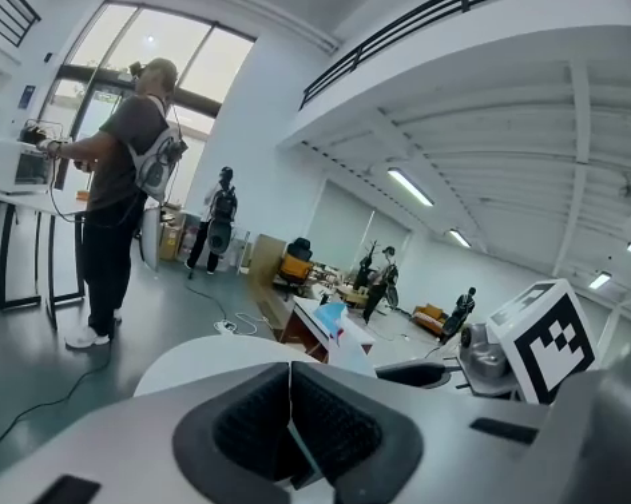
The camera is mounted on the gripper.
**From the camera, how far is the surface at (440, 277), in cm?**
Around 549.2 cm.

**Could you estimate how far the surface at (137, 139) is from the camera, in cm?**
Around 66.1 cm.

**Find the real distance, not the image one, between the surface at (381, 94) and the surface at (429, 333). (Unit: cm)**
Around 568.5 cm.

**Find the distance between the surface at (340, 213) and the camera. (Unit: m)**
Around 4.794 m.

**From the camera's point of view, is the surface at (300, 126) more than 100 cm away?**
Yes.

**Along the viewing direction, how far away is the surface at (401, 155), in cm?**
Around 255.9 cm.

